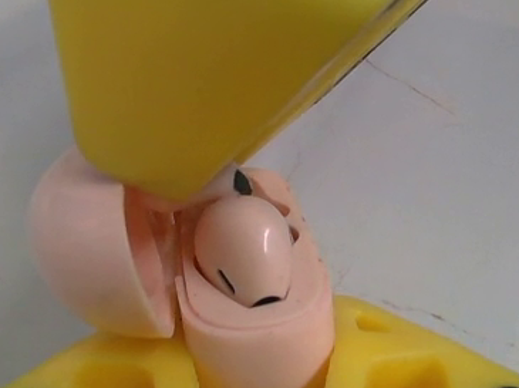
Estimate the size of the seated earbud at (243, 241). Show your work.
Physical size ≈ 1.3 cm
Endpoints: (243, 196), (243, 304)
Size in pixels = 304 − 196 = 108 px
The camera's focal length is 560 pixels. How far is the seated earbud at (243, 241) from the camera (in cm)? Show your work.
Depth = focal length × physical size ÷ size in pixels = 560 × 1.3 ÷ 108 = 6.7 cm
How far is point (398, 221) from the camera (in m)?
0.22
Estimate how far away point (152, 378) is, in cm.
6.5
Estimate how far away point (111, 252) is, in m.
0.06
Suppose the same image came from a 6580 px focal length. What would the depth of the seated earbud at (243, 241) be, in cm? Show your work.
Depth = focal length × physical size ÷ size in pixels = 6580 × 1.3 ÷ 108 = 79.2 cm
